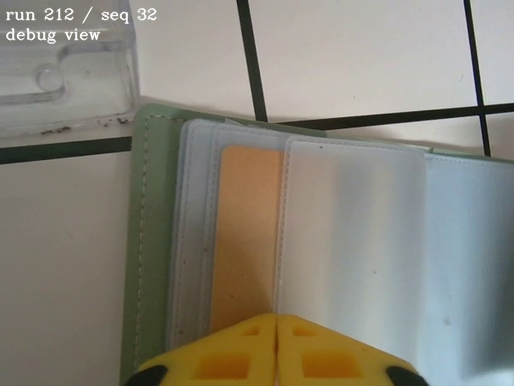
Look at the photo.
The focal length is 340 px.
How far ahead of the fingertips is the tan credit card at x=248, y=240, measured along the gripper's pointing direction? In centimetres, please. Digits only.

1.0

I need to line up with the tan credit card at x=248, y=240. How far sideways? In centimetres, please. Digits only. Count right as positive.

-0.8

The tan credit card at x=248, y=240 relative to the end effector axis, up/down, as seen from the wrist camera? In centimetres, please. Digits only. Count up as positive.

2.3

